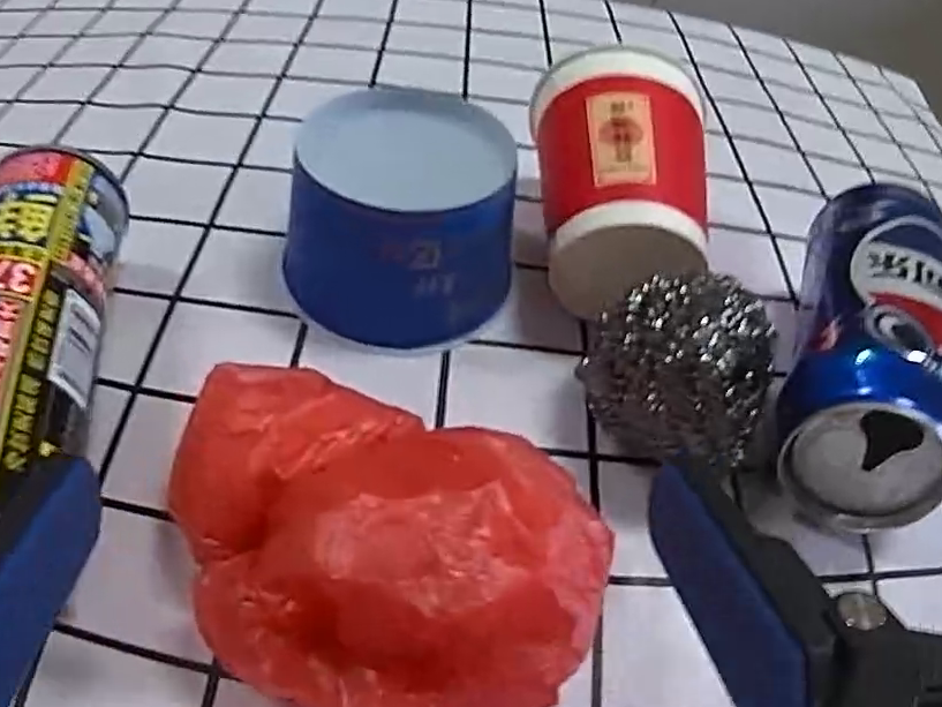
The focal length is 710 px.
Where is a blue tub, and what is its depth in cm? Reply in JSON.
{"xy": [401, 232], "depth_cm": 19.5}
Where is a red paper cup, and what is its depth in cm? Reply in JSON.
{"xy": [620, 183], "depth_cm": 20.0}
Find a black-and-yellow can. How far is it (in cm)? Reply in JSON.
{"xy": [7, 333], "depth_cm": 15.5}
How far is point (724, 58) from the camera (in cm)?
38.4
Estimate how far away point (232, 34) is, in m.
0.37
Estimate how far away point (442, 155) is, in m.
0.21
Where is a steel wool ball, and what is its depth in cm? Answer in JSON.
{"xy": [681, 365], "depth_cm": 16.1}
